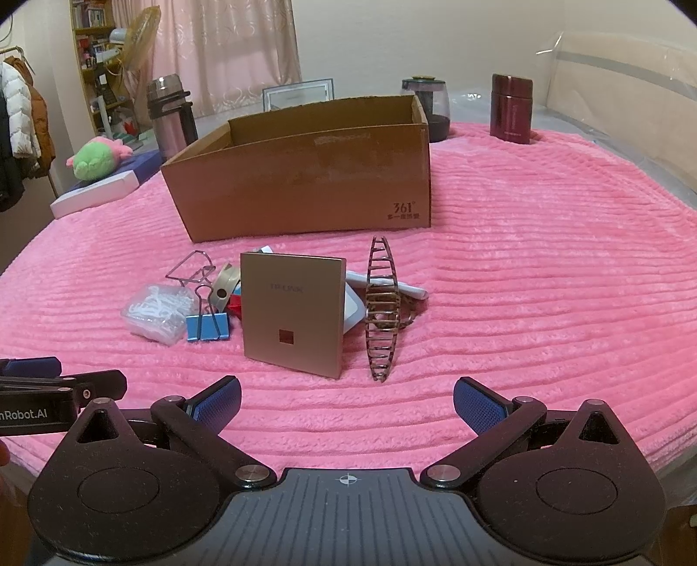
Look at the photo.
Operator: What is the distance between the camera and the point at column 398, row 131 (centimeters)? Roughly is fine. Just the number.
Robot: 29
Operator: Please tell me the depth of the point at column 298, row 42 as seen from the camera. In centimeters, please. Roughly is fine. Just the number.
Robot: 109
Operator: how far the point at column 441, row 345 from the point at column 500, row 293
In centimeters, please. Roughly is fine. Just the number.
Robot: 9
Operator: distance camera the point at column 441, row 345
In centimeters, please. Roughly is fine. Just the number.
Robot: 25
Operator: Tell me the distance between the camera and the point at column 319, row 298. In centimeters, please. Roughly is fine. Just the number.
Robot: 23
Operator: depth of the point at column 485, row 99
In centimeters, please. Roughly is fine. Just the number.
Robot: 107
